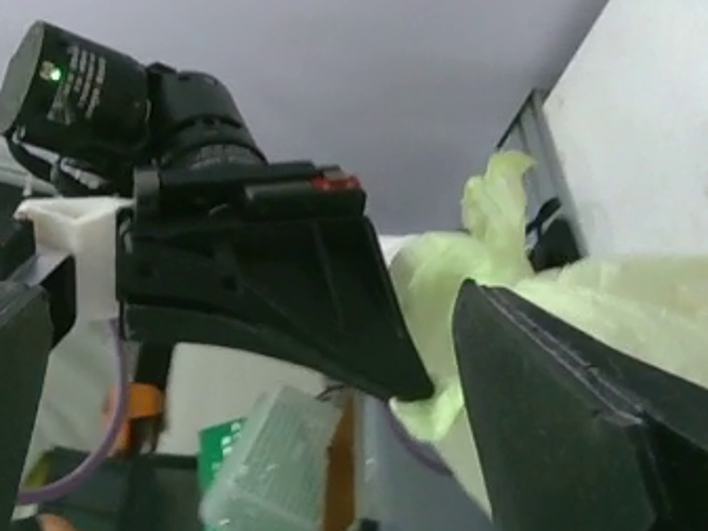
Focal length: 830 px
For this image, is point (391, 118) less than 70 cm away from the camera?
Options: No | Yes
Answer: No
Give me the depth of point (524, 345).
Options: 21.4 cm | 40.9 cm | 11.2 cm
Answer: 11.2 cm
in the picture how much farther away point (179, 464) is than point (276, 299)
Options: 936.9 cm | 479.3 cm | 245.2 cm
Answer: 245.2 cm
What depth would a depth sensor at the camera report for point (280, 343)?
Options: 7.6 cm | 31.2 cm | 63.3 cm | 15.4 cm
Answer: 31.2 cm
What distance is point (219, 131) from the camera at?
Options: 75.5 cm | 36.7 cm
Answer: 36.7 cm
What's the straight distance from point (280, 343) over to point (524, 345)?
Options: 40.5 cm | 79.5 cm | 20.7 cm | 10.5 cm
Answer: 20.7 cm
